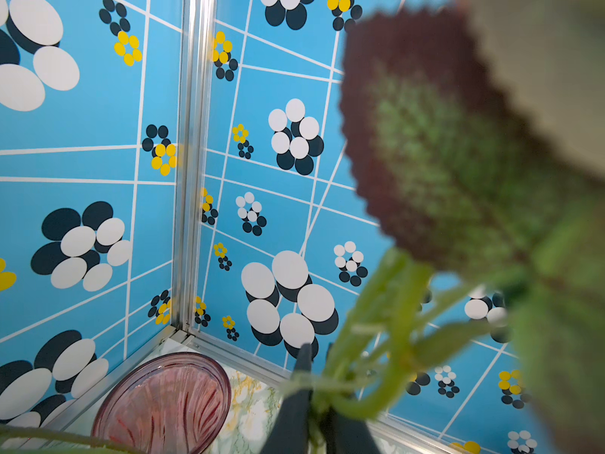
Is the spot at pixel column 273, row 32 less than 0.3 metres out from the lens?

No

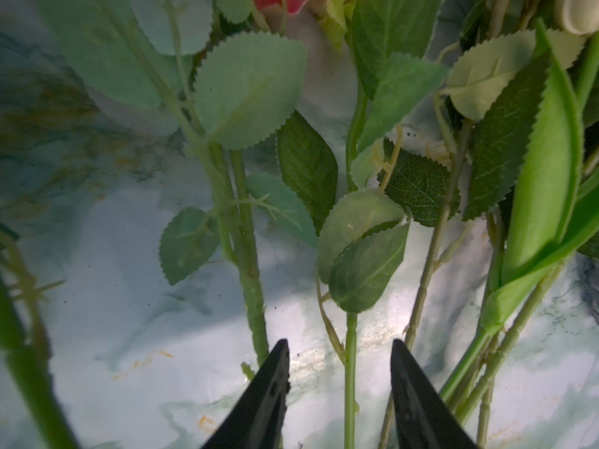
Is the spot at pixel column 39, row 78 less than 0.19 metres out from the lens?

Yes

